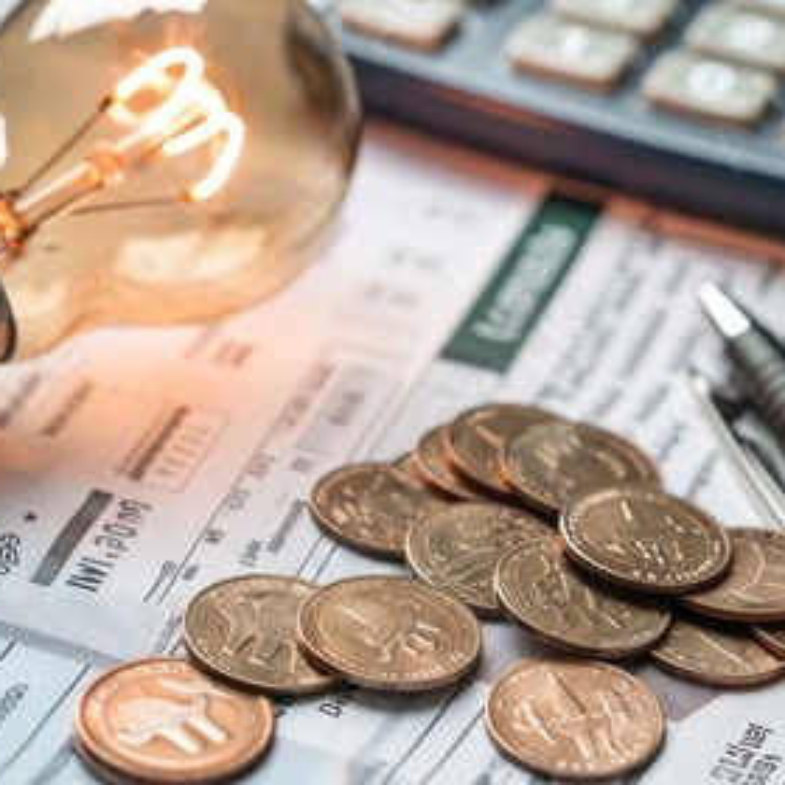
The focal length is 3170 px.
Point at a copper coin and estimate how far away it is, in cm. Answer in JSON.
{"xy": [391, 632], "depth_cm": 31.9}
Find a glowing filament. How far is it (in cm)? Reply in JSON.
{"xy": [183, 116], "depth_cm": 34.7}
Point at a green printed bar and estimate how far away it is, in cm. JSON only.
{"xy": [522, 284], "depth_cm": 38.4}
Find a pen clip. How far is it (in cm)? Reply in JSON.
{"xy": [752, 463], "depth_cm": 34.8}
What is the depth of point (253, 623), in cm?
32.1
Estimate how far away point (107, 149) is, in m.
0.346
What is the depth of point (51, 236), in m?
0.343
